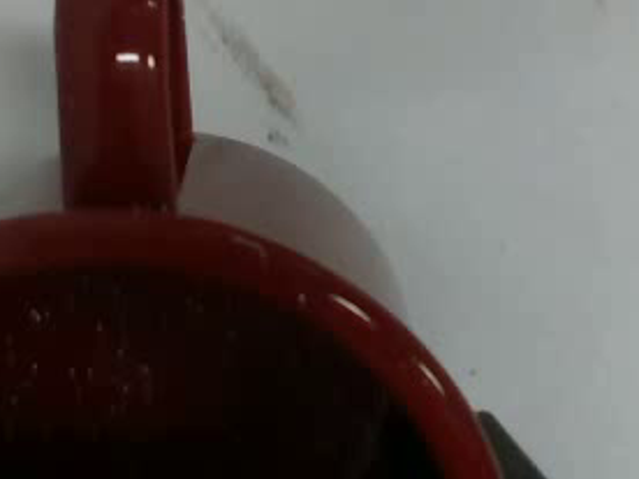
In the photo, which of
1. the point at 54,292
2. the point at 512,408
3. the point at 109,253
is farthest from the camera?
the point at 512,408

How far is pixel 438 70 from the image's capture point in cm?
26.7

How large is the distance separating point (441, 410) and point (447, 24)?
128 mm

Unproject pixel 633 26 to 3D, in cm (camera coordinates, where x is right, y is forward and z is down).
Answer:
(5.7, 26.5, -3.9)

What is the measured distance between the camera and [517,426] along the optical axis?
0.847ft

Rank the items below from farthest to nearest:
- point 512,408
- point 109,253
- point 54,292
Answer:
point 512,408
point 54,292
point 109,253

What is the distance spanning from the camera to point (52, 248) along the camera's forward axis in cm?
14.7

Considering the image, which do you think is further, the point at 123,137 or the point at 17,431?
the point at 17,431

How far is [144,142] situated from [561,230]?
0.384 ft

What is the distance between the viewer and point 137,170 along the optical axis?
165mm

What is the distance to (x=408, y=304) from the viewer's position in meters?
0.262

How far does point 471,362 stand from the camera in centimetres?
26.0

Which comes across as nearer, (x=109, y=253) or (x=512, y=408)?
(x=109, y=253)

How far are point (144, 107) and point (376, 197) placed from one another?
0.105m

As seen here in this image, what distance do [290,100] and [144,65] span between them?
0.346ft

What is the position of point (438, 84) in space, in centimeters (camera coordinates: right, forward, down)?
(2.2, 26.6, -2.9)

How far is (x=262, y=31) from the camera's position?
0.271m

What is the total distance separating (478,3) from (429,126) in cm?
2.5

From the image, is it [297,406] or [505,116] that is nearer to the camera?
[297,406]

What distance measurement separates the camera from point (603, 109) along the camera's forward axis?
0.264 m

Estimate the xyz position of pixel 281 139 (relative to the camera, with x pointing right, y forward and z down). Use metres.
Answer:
(-0.007, 0.268, -0.019)

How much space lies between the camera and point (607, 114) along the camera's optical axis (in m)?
0.264

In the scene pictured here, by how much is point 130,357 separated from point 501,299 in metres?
0.077
